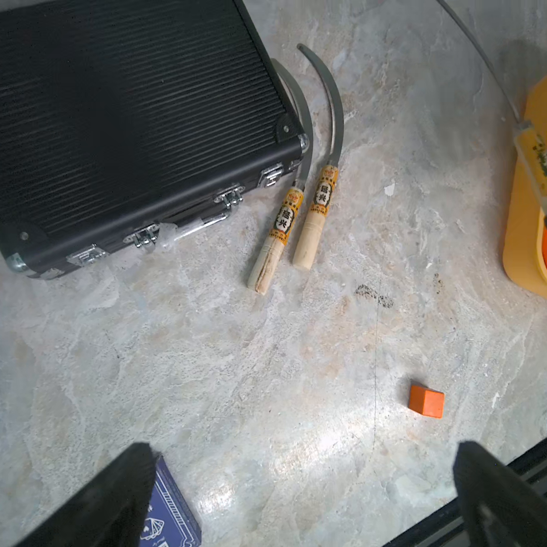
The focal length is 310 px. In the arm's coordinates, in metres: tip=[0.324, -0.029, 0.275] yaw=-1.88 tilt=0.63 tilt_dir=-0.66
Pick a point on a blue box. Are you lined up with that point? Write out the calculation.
Blue box: pixel (170, 528)
Going straight down, the gripper lands at: (246, 354)
Offset right in the picture: about -0.072 m
Offset up in the picture: about -0.154 m
Picture right, in the arm's axes = (cos(yaw), sin(yaw)) = (cos(-1.88), sin(-1.88)) = (-0.304, -0.953)
Picture up, in the arm's axes = (-sin(yaw), cos(yaw)) = (0.953, -0.304)
Move = offset right * picture right + offset up * picture up = -0.072 * (-0.304, -0.953) + (-0.154) * (0.953, -0.304) = (-0.125, 0.115) m
Target = tip + move = (0.324, -0.029) + (-0.125, 0.115) = (0.199, 0.086) m
Length of the move = sqrt((-0.125)^2 + 0.115^2) = 0.170 m
Lined up (within 0.02 m)? 0.170 >= 0.02, so no
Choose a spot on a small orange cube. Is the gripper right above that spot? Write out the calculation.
Small orange cube: pixel (425, 399)
Going straight down, the gripper lands at: (246, 354)
Offset right in the picture: about 0.219 m
Offset up in the picture: about -0.057 m
Picture right, in the arm's axes = (cos(yaw), sin(yaw)) = (cos(-1.88), sin(-1.88)) = (-0.304, -0.953)
Picture up, in the arm's axes = (-sin(yaw), cos(yaw)) = (0.953, -0.304)
Move = offset right * picture right + offset up * picture up = 0.219 * (-0.304, -0.953) + (-0.057) * (0.953, -0.304) = (-0.121, -0.191) m
Target = tip + move = (0.324, -0.029) + (-0.121, -0.191) = (0.203, -0.220) m
Length of the move = sqrt((-0.121)^2 + (-0.191)^2) = 0.226 m
Lined up (within 0.02 m)? 0.226 >= 0.02, so no
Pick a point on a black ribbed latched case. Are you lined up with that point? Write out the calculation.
Black ribbed latched case: pixel (112, 115)
Going straight down, the gripper lands at: (246, 354)
Offset right in the picture: about -0.129 m
Offset up in the picture: about 0.214 m
Picture right, in the arm's axes = (cos(yaw), sin(yaw)) = (cos(-1.88), sin(-1.88)) = (-0.304, -0.953)
Picture up, in the arm's axes = (-sin(yaw), cos(yaw)) = (0.953, -0.304)
Move = offset right * picture right + offset up * picture up = -0.129 * (-0.304, -0.953) + 0.214 * (0.953, -0.304) = (0.243, 0.058) m
Target = tip + move = (0.324, -0.029) + (0.243, 0.058) = (0.567, 0.029) m
Length of the move = sqrt(0.243^2 + 0.058^2) = 0.250 m
Lined up (within 0.02 m)? 0.250 >= 0.02, so no
